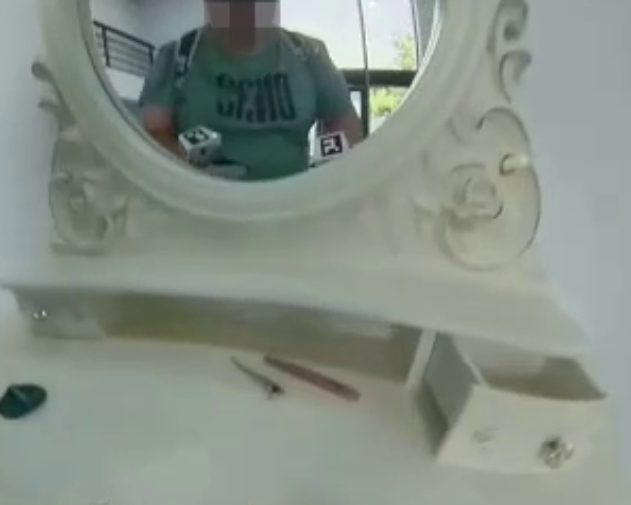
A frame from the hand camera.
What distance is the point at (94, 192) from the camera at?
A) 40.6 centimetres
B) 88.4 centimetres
A

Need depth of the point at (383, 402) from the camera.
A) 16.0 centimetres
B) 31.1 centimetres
B

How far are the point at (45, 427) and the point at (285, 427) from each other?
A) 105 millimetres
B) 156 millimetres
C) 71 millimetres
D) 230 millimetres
D

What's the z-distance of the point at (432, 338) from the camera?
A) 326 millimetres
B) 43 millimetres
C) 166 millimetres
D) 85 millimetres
A

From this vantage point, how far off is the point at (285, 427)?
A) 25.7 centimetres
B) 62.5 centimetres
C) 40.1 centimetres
A

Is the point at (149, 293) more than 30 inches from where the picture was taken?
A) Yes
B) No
B

